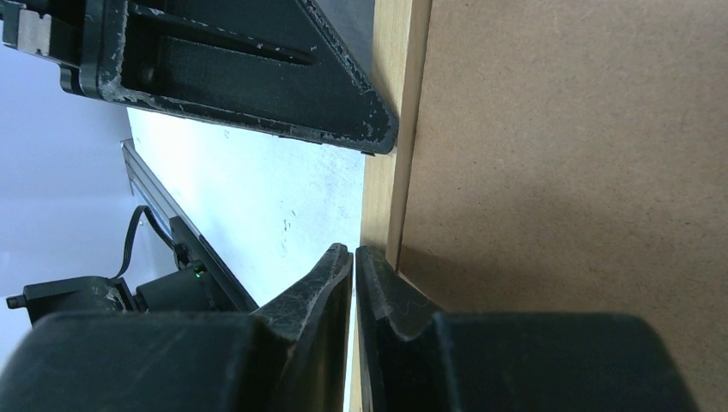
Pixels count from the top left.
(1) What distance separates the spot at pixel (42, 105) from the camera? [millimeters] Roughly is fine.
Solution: about 452 millimeters
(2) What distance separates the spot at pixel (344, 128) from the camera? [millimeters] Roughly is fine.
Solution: about 123 millimeters
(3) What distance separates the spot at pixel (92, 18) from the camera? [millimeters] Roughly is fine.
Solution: about 94 millimeters
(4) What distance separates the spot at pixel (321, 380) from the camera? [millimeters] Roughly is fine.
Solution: about 80 millimeters
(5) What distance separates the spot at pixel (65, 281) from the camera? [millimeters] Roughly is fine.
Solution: about 297 millimeters
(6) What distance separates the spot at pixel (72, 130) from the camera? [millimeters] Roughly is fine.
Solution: about 485 millimeters
